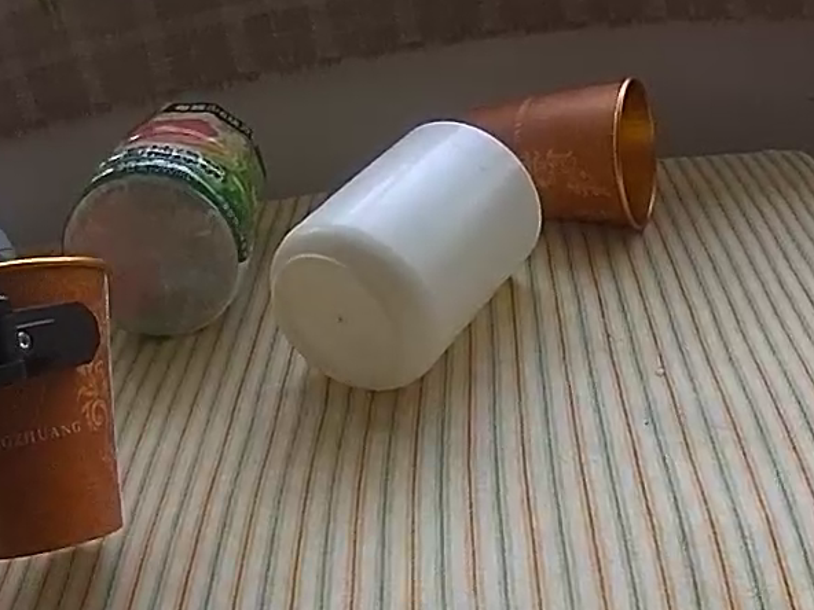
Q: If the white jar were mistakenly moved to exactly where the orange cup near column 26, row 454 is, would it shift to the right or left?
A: Left.
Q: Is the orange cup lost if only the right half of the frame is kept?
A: Yes.
